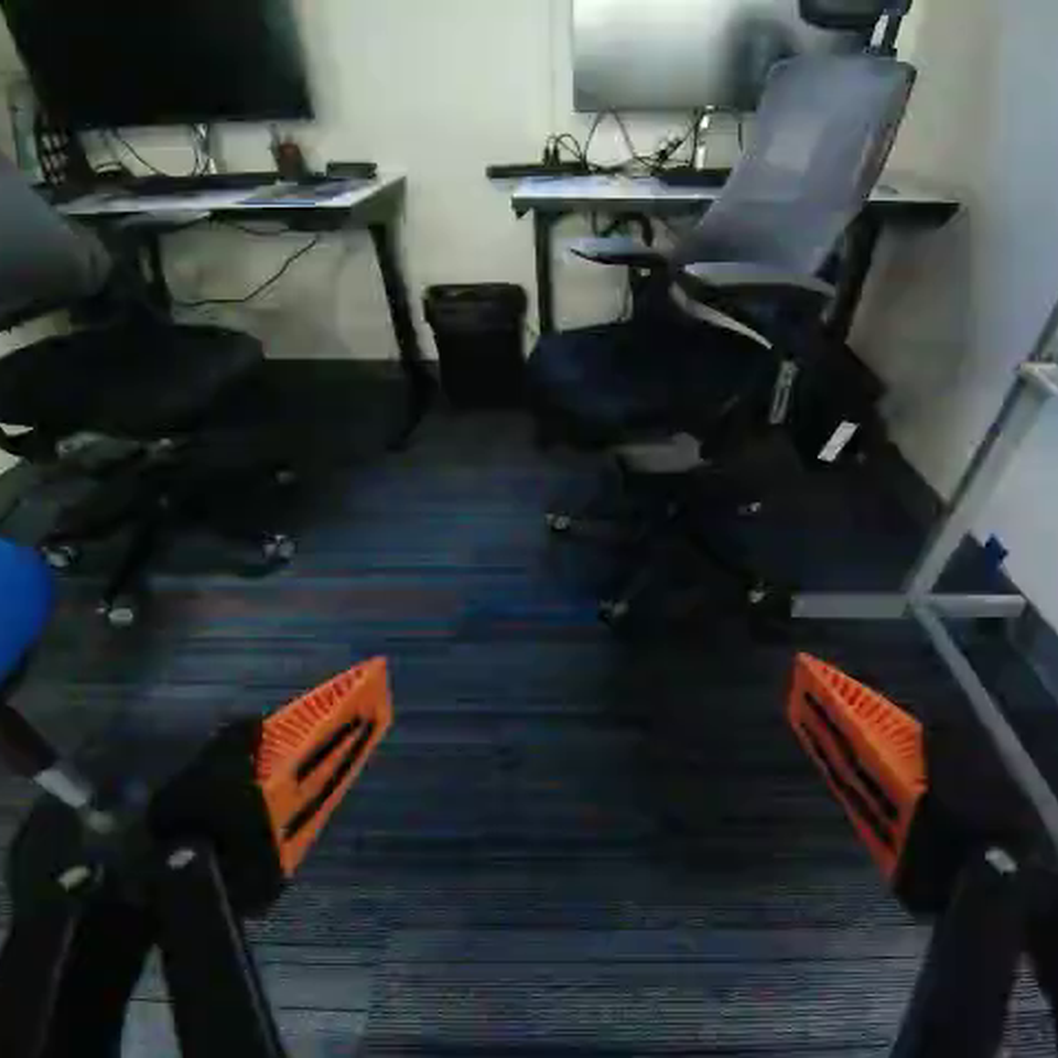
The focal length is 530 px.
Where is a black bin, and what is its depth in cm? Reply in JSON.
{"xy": [477, 318], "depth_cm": 197.5}
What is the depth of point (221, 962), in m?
0.084
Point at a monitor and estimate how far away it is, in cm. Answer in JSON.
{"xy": [113, 65], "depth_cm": 148.6}
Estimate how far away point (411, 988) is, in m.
0.765
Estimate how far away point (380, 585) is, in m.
1.389
